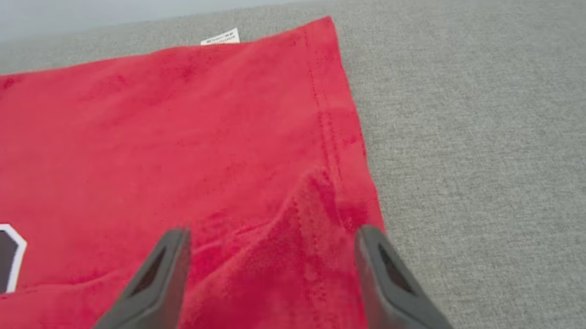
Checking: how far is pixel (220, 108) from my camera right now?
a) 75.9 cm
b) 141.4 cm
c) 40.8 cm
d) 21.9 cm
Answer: d
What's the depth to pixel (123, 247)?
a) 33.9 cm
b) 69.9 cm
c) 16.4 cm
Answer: c
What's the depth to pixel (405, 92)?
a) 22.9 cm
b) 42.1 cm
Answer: a
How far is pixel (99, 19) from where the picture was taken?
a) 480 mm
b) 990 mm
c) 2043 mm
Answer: a
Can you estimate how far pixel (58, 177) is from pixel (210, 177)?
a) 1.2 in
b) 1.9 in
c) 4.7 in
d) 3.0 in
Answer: d
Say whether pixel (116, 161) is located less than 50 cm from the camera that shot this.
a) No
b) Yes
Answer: b
